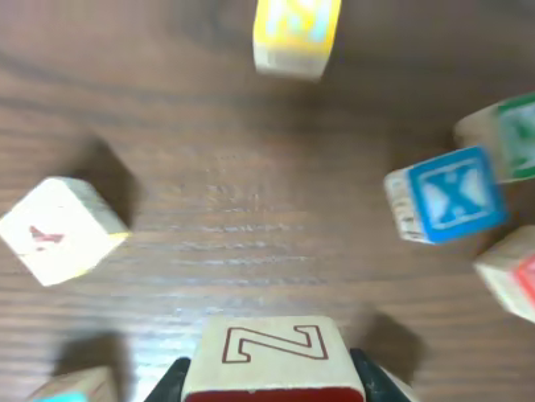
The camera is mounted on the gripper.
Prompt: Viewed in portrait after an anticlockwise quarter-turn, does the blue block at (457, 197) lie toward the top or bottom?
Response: top

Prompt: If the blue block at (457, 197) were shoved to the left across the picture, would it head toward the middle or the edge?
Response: the middle

